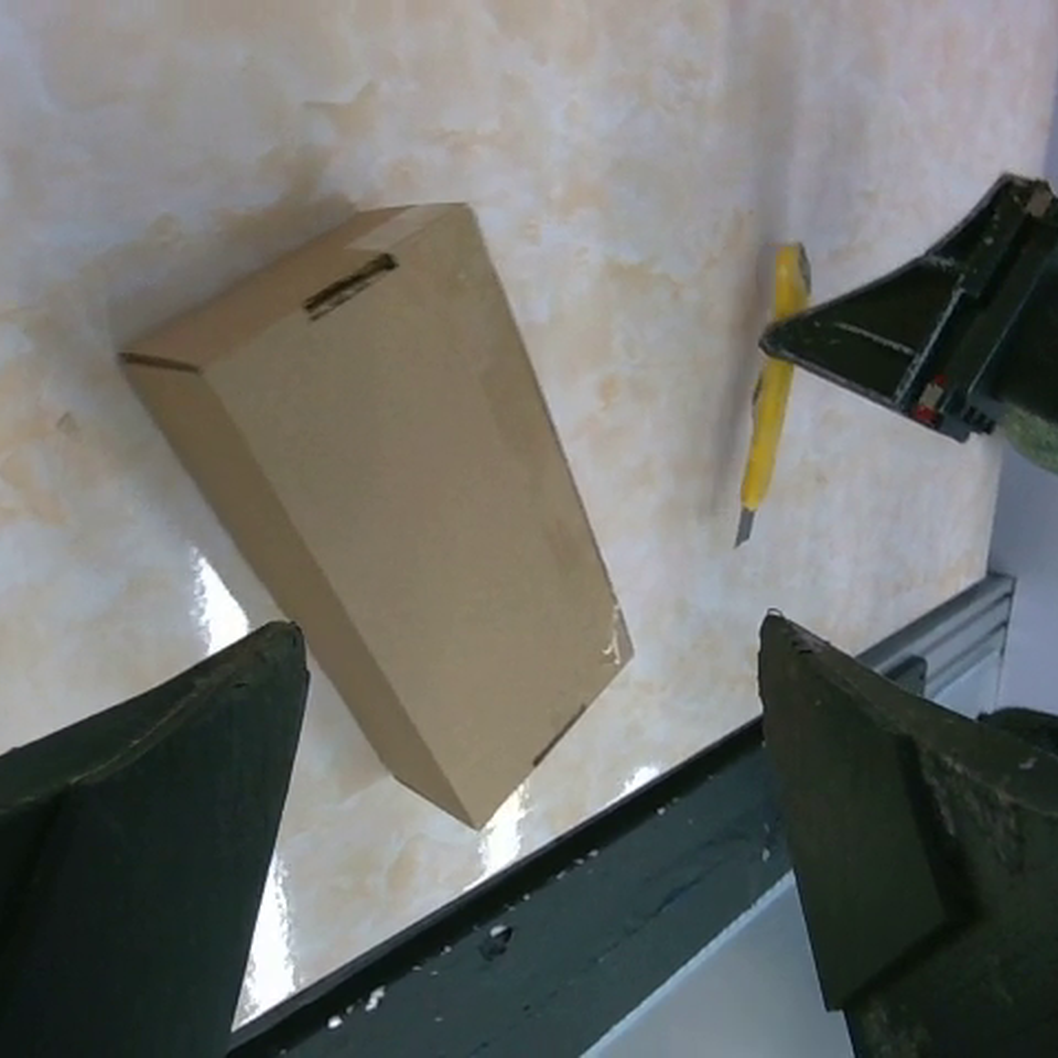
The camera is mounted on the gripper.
If the yellow utility knife at 787,263 were slid sideways to the farther side edge of the photo, which edge would it reach, left or right?
=> left
Relative to the box at 347,402, is steering to the right a move away from or toward it?
=> away from
For someone being photographed and looking back at this camera, is the yellow utility knife at 787,263 on their left or right?
=> left
With x growing to the right, is centre_x minus the box at 347,402's x greater than zero?
=> yes
